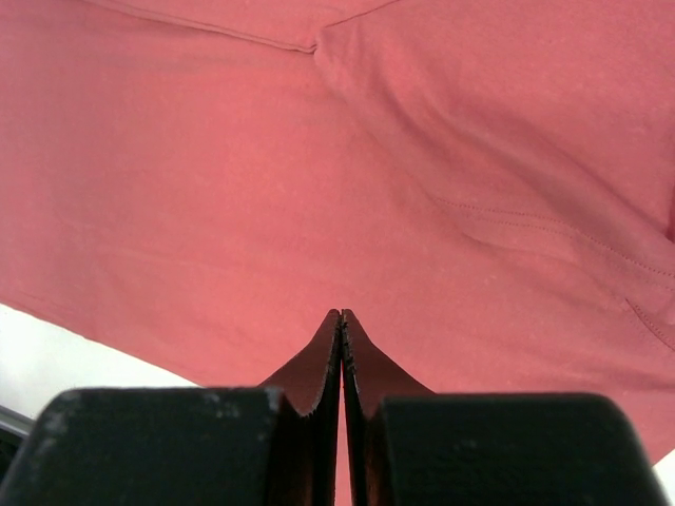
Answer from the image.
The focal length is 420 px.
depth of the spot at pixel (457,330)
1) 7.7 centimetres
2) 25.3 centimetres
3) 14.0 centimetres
2
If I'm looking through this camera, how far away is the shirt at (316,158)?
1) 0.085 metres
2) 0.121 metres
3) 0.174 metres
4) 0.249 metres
4
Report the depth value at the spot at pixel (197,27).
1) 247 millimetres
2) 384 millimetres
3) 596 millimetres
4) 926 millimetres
1
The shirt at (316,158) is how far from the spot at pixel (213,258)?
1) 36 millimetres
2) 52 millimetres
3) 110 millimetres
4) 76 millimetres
3
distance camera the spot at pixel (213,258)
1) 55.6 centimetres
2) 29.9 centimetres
2
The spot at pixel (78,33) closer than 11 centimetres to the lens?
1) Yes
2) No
2
